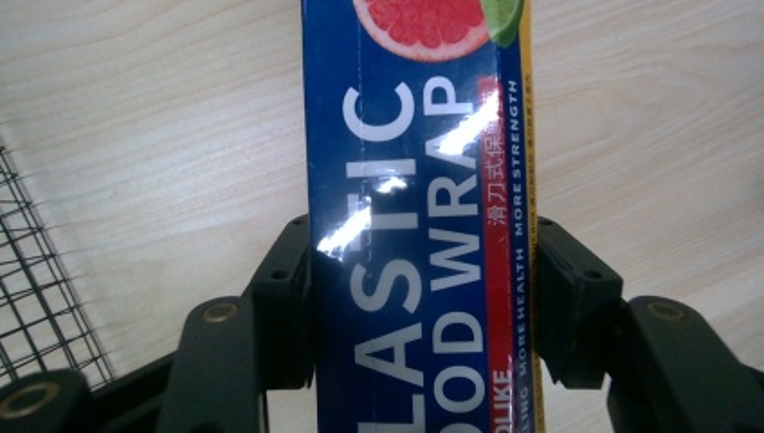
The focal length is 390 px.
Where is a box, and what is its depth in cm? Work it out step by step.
Pixel: (420, 103)
Edges: (310, 219), (534, 212)
Apparent size = sqrt((534 - 310)^2 + (219 - 212)^2) = 224 px
Physical size: about 4.2 cm
Distance from the camera = focal length * physical size / apparent size = 390 * 4.2 / 224 = 7.3 cm
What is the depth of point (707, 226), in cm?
22.4
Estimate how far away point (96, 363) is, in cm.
18.5
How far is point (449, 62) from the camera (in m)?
0.072
